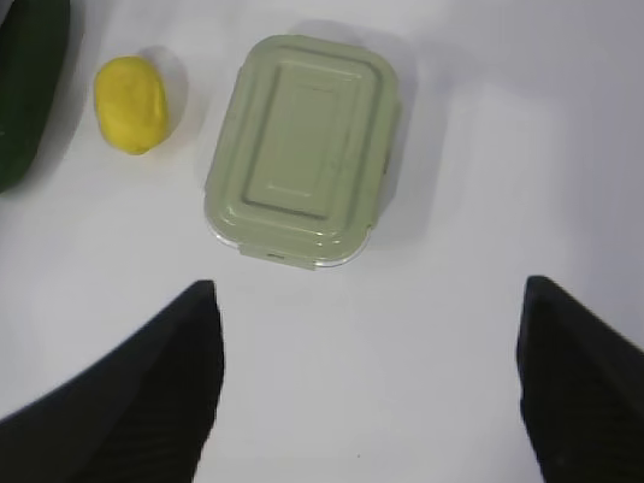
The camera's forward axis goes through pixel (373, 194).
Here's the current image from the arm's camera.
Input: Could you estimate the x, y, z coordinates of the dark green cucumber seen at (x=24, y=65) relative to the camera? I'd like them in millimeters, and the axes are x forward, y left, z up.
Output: 403, 236, 88
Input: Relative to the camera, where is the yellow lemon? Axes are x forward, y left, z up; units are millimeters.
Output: 392, 159, 62
